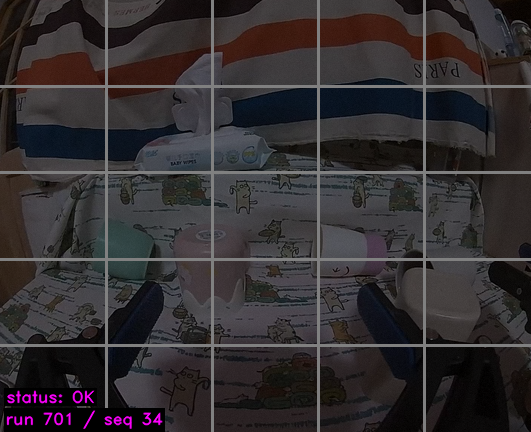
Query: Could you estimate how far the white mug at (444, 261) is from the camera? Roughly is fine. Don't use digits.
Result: Nine inches.
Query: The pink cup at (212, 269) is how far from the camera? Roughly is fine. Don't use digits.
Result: Nine inches.
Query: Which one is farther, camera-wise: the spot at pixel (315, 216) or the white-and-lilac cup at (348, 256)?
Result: The spot at pixel (315, 216).
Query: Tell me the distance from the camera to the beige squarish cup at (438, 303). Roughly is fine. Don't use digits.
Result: Four inches.
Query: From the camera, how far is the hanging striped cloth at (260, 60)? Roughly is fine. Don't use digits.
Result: Fourteen inches.
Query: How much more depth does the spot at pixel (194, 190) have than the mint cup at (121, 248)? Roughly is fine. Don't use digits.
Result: Two inches.
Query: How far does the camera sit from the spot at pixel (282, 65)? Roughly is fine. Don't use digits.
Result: Fourteen inches.
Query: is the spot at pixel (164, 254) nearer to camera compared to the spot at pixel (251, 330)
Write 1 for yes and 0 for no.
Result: 0
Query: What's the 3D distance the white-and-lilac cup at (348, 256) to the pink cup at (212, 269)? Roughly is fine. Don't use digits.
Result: Seven inches.
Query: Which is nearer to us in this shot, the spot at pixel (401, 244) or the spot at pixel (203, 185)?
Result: The spot at pixel (203, 185).
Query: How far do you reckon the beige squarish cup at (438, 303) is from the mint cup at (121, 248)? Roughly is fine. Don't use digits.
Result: Fifteen inches.
